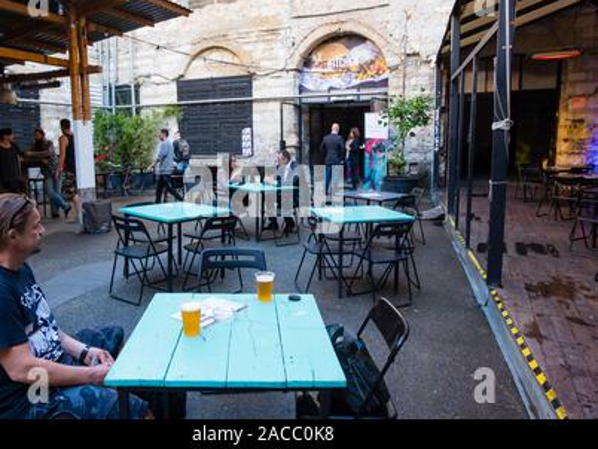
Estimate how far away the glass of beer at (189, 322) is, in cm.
210.9
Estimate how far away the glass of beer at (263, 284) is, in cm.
254.5
